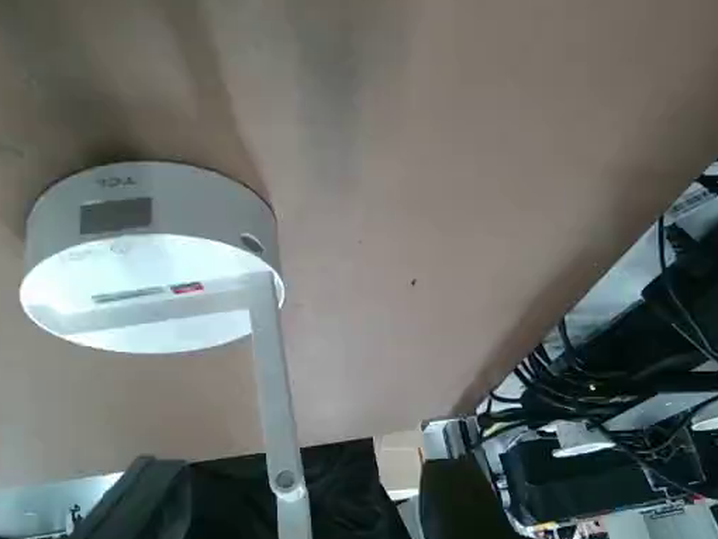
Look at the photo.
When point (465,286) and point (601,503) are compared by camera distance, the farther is point (601,503).
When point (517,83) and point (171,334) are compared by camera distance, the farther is point (171,334).
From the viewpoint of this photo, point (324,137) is 23.0 cm away.
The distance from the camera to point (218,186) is 23.2 cm.
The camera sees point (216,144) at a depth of 22.2 cm.
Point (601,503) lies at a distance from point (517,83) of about 567.1 cm.
